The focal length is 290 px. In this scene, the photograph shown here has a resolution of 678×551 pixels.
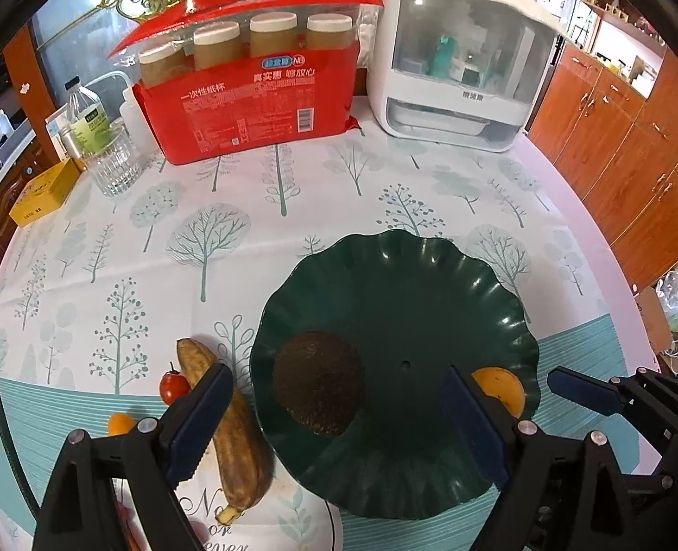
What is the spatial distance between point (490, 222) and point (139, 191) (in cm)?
48.1

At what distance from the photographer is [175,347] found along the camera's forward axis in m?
0.221

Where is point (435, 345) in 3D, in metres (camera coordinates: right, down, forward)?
(0.082, 0.058, 0.225)

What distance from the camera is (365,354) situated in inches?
8.63

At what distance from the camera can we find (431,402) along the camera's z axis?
0.658ft

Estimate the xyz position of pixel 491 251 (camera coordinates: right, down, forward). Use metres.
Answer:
(0.172, -0.028, 0.289)

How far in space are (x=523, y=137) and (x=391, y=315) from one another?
0.531 metres

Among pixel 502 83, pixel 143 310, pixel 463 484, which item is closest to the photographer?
pixel 463 484

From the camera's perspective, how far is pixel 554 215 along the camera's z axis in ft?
1.109

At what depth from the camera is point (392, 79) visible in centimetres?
30.2

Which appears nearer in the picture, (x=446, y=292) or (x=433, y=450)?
(x=433, y=450)

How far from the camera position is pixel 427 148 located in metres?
0.388

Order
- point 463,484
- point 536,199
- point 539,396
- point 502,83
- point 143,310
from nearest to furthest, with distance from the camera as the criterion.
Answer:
1. point 463,484
2. point 539,396
3. point 143,310
4. point 502,83
5. point 536,199

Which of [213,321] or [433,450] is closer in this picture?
[433,450]

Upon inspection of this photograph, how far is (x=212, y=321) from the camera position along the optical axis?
0.772 ft

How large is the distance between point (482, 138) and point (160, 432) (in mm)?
523

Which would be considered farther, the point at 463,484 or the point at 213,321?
the point at 213,321

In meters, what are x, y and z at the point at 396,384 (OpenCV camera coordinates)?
(0.045, 0.085, 0.208)

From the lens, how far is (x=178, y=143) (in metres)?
0.315

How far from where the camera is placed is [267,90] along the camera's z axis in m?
0.290

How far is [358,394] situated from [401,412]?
0.053 m

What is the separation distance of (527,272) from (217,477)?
0.370 metres

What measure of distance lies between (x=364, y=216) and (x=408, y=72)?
8.31 inches
